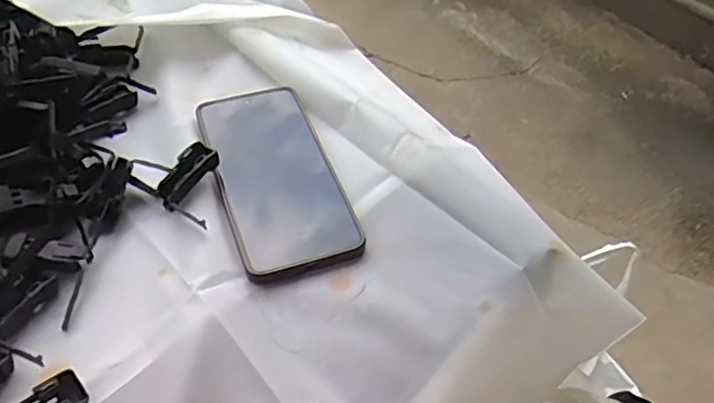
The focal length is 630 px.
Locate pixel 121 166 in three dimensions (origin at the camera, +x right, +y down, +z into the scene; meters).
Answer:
(-0.155, -0.023, 0.414)

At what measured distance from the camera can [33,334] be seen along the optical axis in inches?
13.95

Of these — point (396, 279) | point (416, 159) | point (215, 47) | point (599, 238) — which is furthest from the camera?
point (599, 238)

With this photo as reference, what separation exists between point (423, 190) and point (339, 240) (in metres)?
0.070

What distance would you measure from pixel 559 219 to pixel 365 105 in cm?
81.3

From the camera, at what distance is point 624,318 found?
0.388 metres

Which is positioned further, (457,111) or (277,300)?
(457,111)

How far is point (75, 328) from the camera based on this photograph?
1.176ft

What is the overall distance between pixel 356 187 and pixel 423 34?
1176mm

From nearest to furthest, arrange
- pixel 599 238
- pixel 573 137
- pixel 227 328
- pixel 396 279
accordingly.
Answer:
pixel 227 328 → pixel 396 279 → pixel 599 238 → pixel 573 137

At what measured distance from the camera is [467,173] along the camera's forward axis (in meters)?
0.450

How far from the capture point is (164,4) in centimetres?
51.9

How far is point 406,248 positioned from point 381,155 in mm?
78

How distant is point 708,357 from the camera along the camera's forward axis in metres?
0.952

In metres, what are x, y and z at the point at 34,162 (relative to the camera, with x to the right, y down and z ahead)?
(-0.193, -0.023, 0.375)

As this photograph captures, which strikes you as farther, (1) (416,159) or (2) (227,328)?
(1) (416,159)

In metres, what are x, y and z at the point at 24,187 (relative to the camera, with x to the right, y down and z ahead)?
(-0.199, -0.008, 0.375)

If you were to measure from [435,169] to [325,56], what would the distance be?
16.9cm

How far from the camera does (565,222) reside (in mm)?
1182

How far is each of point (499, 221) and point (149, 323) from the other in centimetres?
22.5

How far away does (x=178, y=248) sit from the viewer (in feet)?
1.273

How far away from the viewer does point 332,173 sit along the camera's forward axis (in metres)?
0.432

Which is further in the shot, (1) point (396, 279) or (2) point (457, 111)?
(2) point (457, 111)
